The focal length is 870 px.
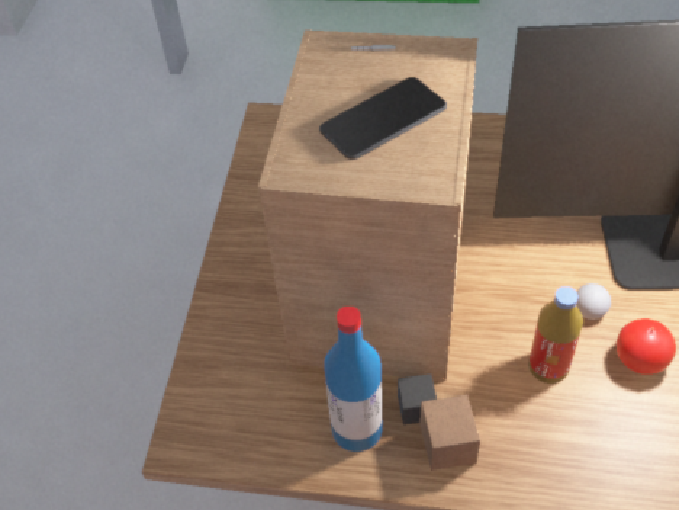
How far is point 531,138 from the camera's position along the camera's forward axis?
1298mm

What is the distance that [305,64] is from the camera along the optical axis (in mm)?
1219

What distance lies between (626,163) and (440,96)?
0.359 meters

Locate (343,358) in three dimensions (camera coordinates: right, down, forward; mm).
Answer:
(4, 133, 1138)

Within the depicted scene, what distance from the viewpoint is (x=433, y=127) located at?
112.8 centimetres

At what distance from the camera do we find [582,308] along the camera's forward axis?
1.399 metres

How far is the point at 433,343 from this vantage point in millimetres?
1288

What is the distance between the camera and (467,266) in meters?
1.505

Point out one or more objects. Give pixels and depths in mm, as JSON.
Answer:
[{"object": "box", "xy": [449, 432], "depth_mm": 1239}, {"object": "bottle", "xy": [353, 385], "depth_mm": 1156}, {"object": "ball", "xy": [592, 301], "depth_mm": 1388}]

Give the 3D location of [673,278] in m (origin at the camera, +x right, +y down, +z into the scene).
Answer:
(0.545, 0.037, 1.459)

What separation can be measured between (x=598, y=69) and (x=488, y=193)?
0.441m

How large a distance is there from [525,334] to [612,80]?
0.428 m

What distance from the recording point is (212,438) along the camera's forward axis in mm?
1329

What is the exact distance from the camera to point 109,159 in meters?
2.792
